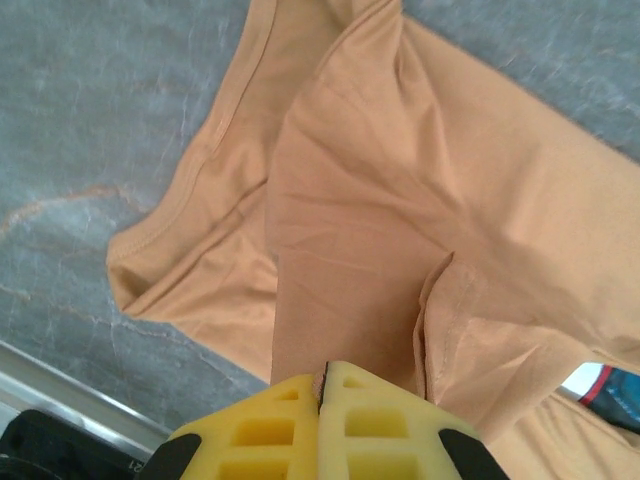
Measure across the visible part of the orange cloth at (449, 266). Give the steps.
Actual span ≈ 27.8 cm
Endpoints: (205, 123), (617, 365)
Span in pixels = √((617 − 205)² + (365 − 123)²) = 478 px
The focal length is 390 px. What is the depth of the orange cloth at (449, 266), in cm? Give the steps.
Distance from the camera = focal length × actual span ÷ span in pixels = 390 × 27.8 ÷ 478 = 22.7 cm
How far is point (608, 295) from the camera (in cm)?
22.6
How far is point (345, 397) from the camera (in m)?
0.08
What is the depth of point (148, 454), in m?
0.25
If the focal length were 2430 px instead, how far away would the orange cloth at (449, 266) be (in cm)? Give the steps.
Distance from the camera = focal length × actual span ÷ span in pixels = 2430 × 27.8 ÷ 478 = 141.3 cm
